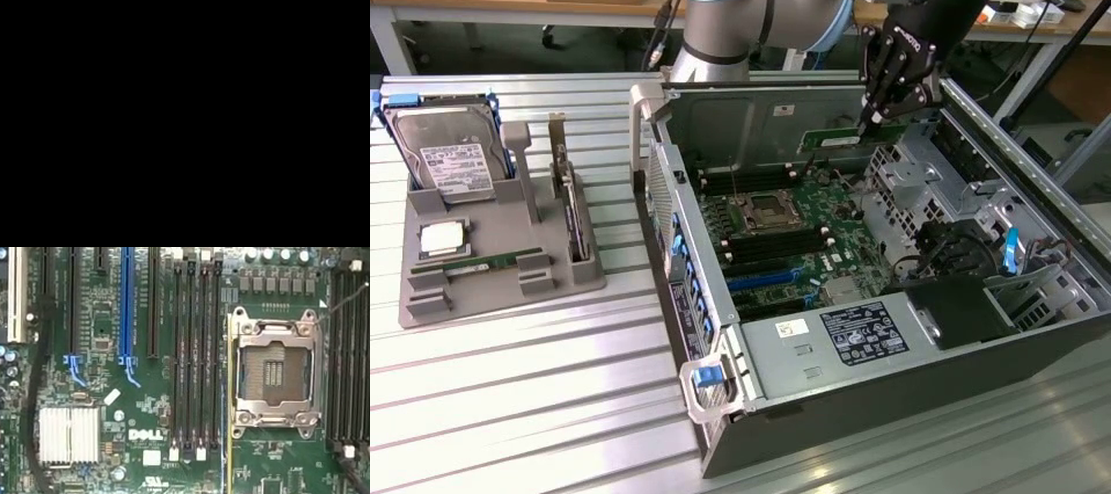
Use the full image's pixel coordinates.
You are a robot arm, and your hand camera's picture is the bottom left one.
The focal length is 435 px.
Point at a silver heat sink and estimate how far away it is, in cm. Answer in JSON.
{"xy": [70, 433], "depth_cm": 33.3}
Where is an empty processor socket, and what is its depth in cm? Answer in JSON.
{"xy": [273, 375], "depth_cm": 34.4}
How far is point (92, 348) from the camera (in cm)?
33.8
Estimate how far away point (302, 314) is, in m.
0.346
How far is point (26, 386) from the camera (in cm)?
33.6
